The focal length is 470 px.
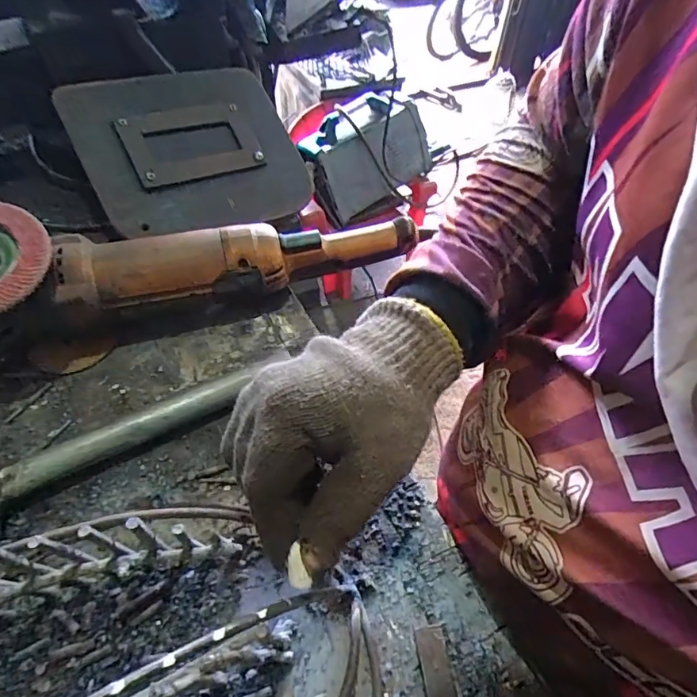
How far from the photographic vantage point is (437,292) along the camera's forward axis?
0.870 feet

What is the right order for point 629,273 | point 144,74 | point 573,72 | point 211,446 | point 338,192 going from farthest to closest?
point 338,192
point 144,74
point 211,446
point 573,72
point 629,273

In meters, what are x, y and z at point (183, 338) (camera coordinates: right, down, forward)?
(-0.144, -0.009, 0.417)

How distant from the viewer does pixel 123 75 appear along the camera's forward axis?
1.579 ft

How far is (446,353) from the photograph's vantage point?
253mm

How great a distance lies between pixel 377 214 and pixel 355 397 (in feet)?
4.713

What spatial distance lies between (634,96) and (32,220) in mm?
381

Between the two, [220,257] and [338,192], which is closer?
[220,257]

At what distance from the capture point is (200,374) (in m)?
0.397

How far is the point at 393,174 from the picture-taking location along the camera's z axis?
4.917 feet

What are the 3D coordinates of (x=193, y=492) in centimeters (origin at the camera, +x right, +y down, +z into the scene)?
(-10.9, 10.1, 33.6)

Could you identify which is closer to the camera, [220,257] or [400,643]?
[400,643]

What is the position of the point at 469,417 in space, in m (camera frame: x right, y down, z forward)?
(0.080, 0.045, 0.312)

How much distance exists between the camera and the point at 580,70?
248mm

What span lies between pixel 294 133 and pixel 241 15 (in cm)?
91.9

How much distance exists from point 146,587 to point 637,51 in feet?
1.237

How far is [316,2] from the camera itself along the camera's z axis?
3.159ft

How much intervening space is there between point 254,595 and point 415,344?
187 millimetres

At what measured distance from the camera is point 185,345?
41.2 cm

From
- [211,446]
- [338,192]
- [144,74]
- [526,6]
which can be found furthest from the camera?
[526,6]

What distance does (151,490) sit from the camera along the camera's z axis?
33.8 cm

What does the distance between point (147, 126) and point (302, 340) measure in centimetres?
27.6

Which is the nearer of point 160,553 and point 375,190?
point 160,553
